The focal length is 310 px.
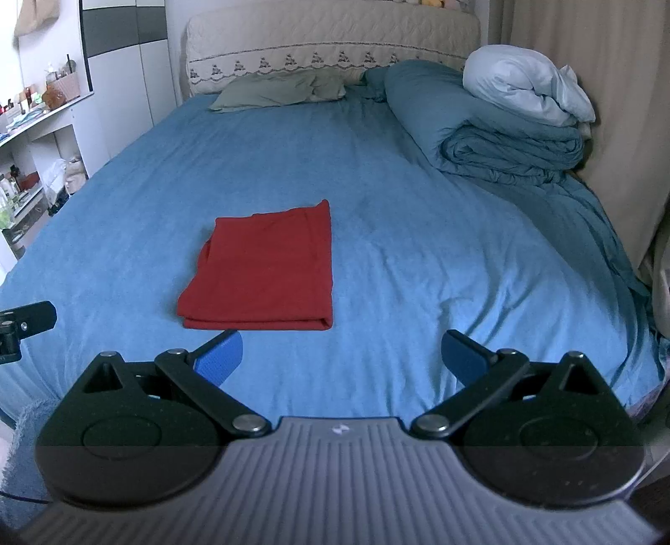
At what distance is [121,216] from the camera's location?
2.367ft

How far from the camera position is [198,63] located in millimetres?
1522

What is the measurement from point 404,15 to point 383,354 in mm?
1963

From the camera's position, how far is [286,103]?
1426 mm

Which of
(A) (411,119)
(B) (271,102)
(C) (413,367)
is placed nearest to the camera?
(C) (413,367)

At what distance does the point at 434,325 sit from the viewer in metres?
0.471

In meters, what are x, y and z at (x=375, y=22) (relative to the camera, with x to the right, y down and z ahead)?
(0.227, -1.490, 1.430)

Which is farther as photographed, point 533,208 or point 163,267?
point 533,208

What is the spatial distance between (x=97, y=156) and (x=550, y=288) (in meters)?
1.680

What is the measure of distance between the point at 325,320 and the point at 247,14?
193.6 cm

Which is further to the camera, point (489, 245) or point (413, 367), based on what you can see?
point (489, 245)

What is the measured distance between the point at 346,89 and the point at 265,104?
52.3cm

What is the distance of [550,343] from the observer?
1.385 ft

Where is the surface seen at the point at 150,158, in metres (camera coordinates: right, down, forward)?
(-0.747, -0.440, 1.015)

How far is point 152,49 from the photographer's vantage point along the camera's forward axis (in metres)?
1.314

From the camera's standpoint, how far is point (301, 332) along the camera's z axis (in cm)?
46.3

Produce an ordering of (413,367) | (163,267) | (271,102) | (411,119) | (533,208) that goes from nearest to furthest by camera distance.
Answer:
(413,367) < (163,267) < (533,208) < (411,119) < (271,102)

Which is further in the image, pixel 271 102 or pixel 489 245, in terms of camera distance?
pixel 271 102

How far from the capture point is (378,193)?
2.583 ft

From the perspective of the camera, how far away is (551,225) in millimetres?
690

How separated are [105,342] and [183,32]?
2.103m

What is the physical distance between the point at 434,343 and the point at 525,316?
185mm

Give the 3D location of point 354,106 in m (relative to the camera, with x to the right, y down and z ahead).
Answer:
(0.083, -0.849, 1.465)
